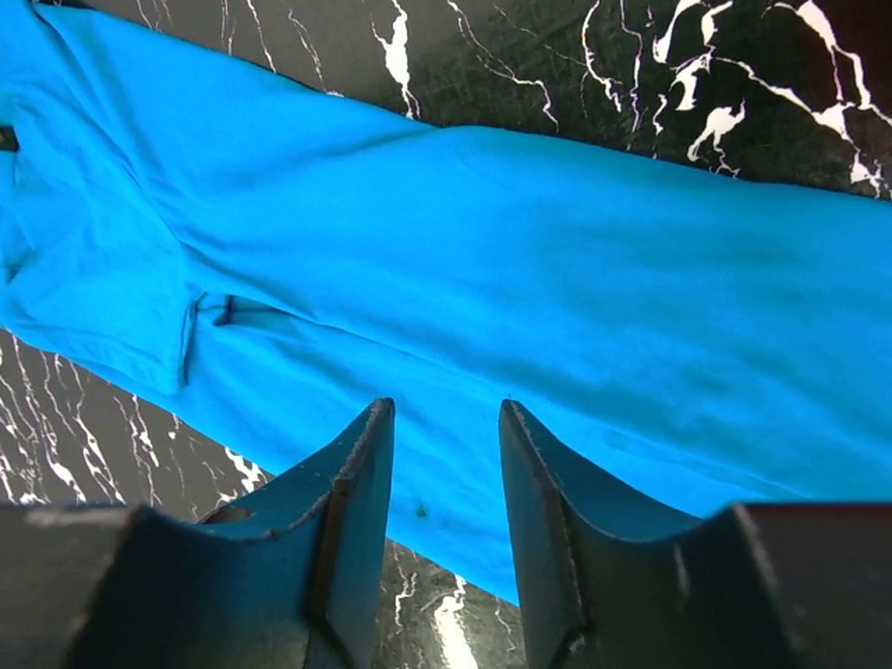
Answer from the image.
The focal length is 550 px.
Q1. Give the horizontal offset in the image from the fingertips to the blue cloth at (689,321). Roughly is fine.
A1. Maybe 94 millimetres to the right.

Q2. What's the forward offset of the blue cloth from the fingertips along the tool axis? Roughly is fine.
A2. 59 millimetres from the fingertips.

